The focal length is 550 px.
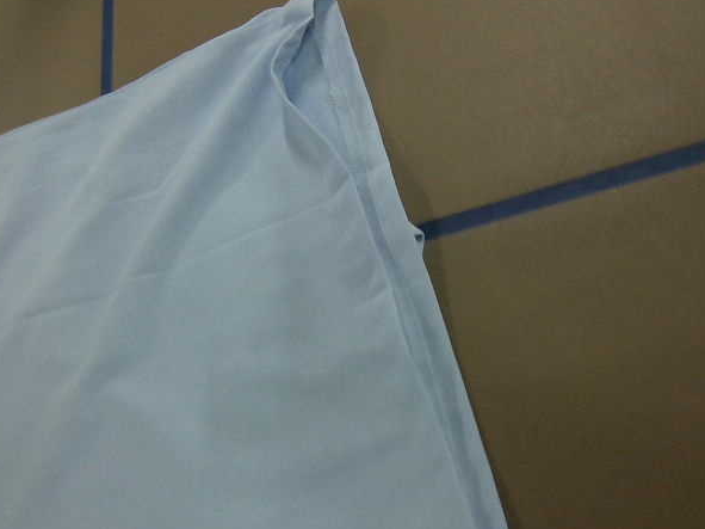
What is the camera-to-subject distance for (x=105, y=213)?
35.4cm

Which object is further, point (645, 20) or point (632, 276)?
point (645, 20)

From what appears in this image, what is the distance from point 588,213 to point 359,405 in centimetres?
13.5

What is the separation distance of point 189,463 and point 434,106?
0.223 meters

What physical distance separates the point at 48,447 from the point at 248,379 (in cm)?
13.1

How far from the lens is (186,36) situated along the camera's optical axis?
382mm

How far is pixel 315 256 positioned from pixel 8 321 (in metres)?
0.215

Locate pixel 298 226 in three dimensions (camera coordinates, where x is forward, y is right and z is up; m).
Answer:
(0.298, -0.029, 0.021)

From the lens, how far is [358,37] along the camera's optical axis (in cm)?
32.8

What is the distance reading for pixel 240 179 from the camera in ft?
1.061

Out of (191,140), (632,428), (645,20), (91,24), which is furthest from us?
(91,24)

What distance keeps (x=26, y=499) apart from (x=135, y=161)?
20.9 cm

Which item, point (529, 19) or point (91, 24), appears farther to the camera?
point (91, 24)

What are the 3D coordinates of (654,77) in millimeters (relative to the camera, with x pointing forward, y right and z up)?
(258, 141, 87)

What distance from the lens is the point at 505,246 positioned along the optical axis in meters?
0.256

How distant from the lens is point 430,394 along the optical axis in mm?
245

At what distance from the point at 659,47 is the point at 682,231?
9.4 centimetres

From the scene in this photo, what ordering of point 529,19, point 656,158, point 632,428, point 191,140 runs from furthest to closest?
point 191,140 > point 529,19 > point 656,158 > point 632,428

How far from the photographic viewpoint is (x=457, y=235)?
0.266m

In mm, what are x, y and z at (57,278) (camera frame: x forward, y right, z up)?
(349, -187, -9)

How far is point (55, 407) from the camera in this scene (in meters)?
0.316

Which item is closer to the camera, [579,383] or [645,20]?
[579,383]

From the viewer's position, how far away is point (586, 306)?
0.236 metres
